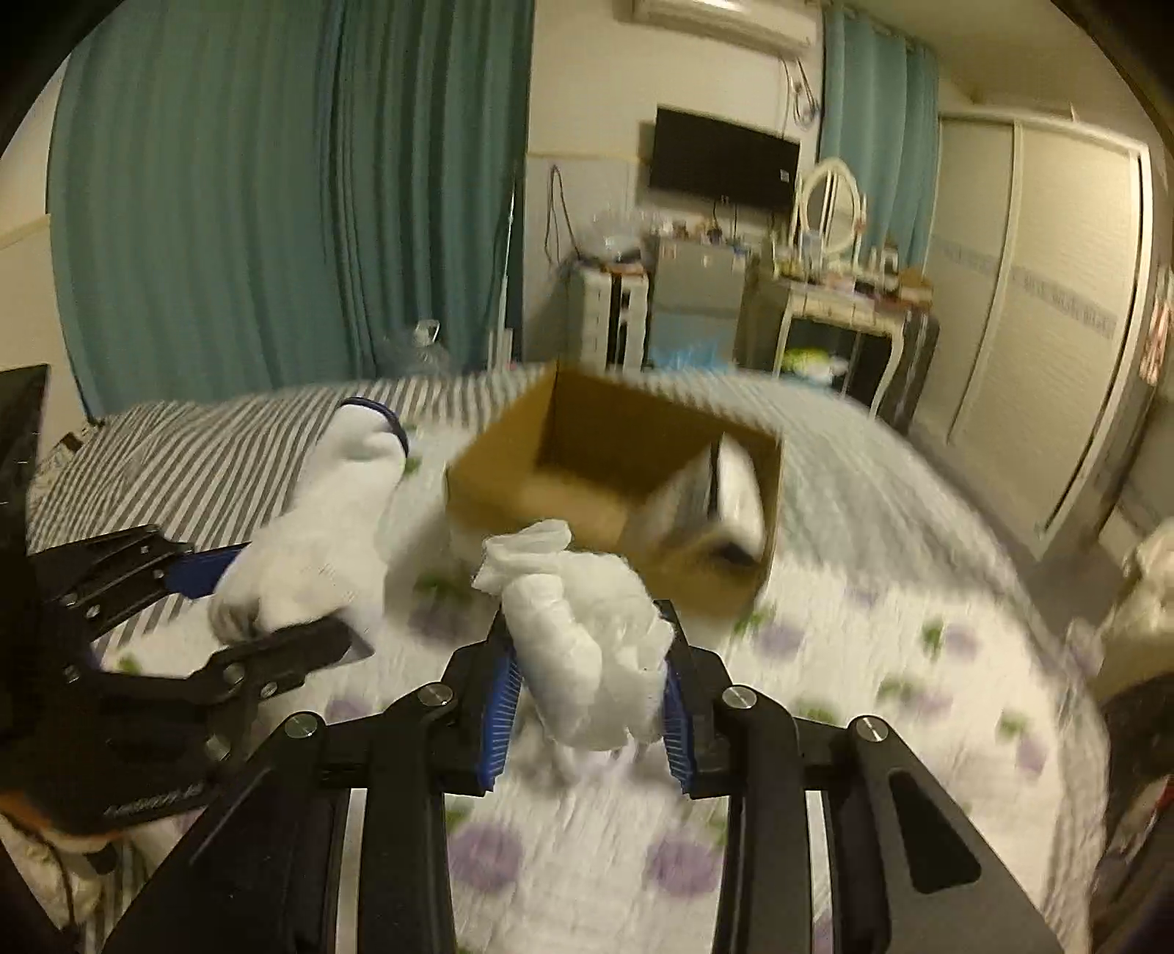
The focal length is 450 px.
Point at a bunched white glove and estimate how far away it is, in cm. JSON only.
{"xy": [588, 632], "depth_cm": 9.5}
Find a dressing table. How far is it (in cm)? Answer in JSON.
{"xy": [844, 294], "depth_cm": 170.1}
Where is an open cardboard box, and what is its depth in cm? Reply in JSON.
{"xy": [624, 478], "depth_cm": 45.3}
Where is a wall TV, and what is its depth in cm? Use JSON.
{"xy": [723, 158], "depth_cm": 159.2}
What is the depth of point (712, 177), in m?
1.651
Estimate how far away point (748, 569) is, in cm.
27.4
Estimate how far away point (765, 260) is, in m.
1.836
